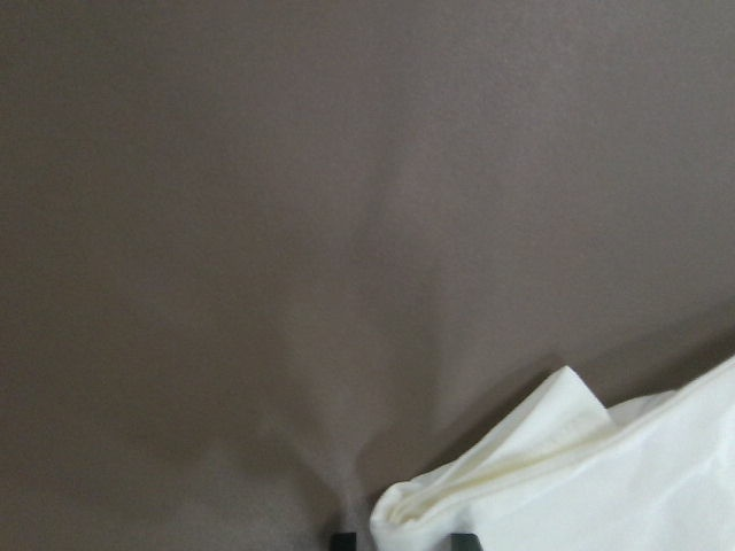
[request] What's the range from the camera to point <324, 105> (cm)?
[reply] 14.1 centimetres
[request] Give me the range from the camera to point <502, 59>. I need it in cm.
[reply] 15.2 centimetres
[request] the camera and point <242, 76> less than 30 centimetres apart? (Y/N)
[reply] Y
